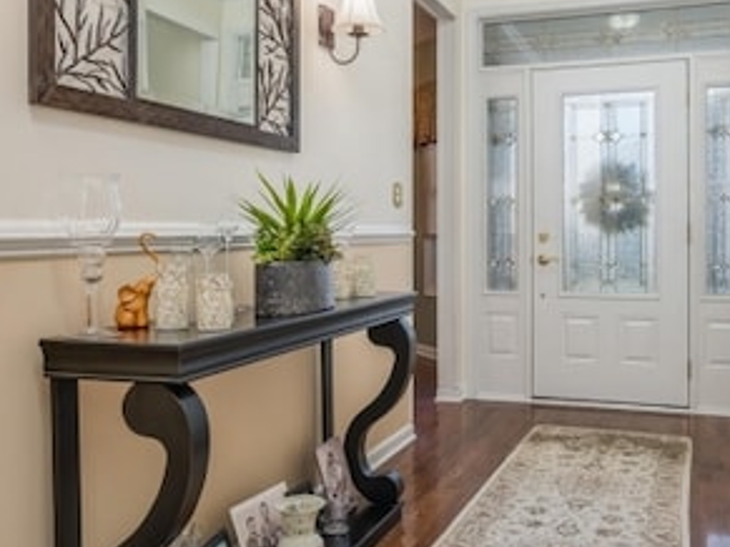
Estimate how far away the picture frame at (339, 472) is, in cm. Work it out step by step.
Edge pixels: (323, 442), (347, 515)
True span ≈ 26.9 cm
Span in pixels = √((347 − 323)² + (515 − 442)²) = 77 px
Focal length ≈ 810 px
Depth = focal length × true span ÷ span in pixels = 810 × 26.9 ÷ 77 = 283.0 cm
